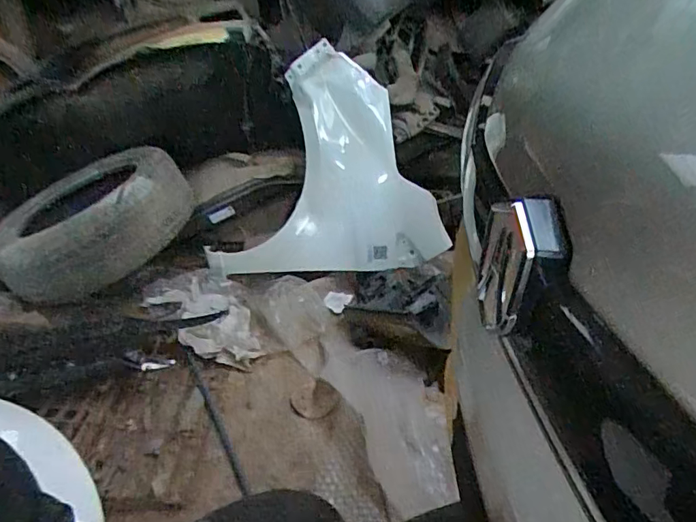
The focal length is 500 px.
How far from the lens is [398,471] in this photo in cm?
112.5

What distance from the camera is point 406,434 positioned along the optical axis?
115.7 cm

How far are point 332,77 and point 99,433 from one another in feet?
4.052

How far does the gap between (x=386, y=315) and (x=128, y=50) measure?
156.1 centimetres

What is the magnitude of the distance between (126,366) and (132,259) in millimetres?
423

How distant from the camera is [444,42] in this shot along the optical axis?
1.947 m

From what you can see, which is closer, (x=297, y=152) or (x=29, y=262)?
(x=29, y=262)

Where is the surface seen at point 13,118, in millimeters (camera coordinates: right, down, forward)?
(-1545, -660, 2318)

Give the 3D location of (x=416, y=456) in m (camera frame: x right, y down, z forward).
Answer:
(0.153, 0.437, 1.123)

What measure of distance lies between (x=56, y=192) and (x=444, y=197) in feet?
5.014

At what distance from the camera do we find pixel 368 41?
203.8 centimetres

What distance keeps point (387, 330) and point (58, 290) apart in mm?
1027

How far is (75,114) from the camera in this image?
2.300 m

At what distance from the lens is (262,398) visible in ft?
4.131

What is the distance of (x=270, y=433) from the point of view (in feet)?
3.848

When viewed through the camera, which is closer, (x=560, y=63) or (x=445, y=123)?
(x=560, y=63)

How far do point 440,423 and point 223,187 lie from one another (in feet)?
3.971

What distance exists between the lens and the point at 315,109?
1.724 m

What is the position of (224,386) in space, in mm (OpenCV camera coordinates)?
(-319, 325, 1295)

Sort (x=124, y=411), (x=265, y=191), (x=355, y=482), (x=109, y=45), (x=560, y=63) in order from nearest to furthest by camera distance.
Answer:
(x=560, y=63)
(x=355, y=482)
(x=124, y=411)
(x=265, y=191)
(x=109, y=45)

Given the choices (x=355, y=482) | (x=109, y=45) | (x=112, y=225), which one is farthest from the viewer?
(x=109, y=45)

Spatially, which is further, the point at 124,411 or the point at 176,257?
the point at 176,257

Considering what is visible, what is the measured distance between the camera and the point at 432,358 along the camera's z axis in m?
1.337
